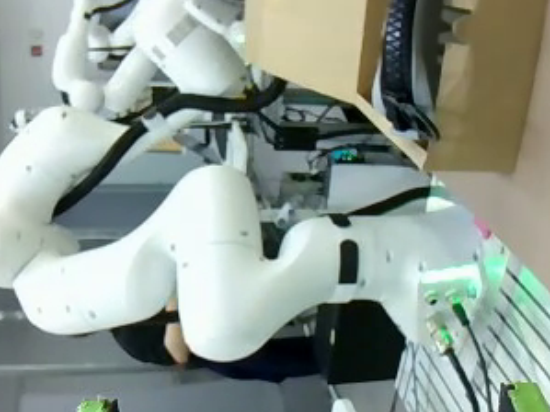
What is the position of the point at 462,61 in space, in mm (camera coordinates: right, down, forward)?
(142, -110, 487)

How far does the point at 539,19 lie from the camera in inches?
19.13

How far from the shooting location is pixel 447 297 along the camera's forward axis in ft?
2.783

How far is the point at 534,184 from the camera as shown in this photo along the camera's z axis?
1.682 ft

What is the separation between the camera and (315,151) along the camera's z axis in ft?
8.651

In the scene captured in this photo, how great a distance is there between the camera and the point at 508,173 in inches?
21.75

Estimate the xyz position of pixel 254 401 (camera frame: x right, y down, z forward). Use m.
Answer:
(-0.134, 1.304, 4.335)

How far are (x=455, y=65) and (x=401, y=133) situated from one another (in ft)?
0.372

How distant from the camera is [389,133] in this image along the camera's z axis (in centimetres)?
61.8

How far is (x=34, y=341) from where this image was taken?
14.509 feet

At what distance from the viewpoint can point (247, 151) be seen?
2673 mm

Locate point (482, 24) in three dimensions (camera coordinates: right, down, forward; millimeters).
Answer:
(156, -137, 477)

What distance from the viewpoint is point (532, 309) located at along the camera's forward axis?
29.37 inches

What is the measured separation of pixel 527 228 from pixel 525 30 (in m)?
0.160

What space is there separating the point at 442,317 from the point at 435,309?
1.5 cm
